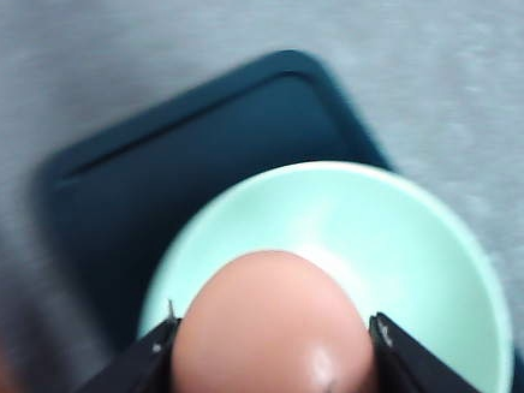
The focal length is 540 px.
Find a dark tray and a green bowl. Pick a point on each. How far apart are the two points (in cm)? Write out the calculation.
Dark tray: pixel (179, 166), depth: about 27.6 cm
Green bowl: pixel (421, 250), depth: about 23.9 cm
Offset across the image: about 11.9 cm
Depth offset = 27.6 - 23.9 = 3.7 cm
Distance = sqrt(offset across the image^2 + depth offset^2) = sqrt(11.9^2 + 3.7^2) = 12.5 cm
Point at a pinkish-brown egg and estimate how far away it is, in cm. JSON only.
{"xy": [277, 382], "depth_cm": 9.5}
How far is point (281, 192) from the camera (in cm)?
23.0
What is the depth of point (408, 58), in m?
0.320
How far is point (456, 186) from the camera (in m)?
0.299
